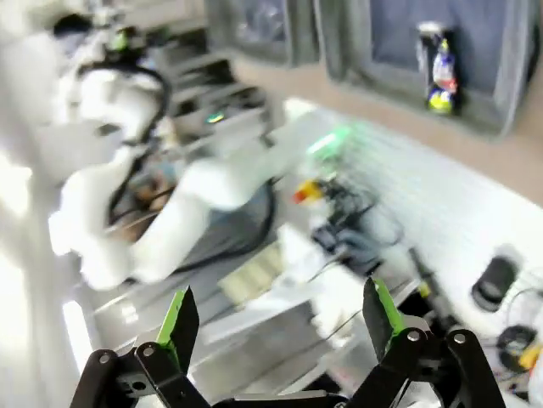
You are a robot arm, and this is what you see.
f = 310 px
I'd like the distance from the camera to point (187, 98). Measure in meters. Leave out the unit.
2.037
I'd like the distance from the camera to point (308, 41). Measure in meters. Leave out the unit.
0.472
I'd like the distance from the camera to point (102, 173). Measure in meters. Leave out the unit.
0.672
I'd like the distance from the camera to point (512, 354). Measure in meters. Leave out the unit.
0.540
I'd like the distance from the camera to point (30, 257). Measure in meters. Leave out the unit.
2.439
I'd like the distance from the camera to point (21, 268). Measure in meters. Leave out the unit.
2.152
